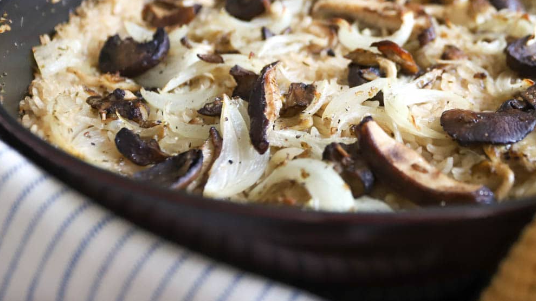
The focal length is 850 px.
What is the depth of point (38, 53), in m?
0.370
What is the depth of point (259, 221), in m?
0.253
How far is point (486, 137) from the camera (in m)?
0.325
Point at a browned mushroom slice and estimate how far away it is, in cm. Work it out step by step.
Location: (413, 170)
Opposite edges: (358, 139), (491, 202)
Span in pixels = sqrt((491 - 358)^2 + (202 - 139)^2) = 147 px
Actual span: about 5.3 cm
Distance from the camera = focal length * actual span / span in pixels = 850 * 5.3 / 147 = 30.6 cm
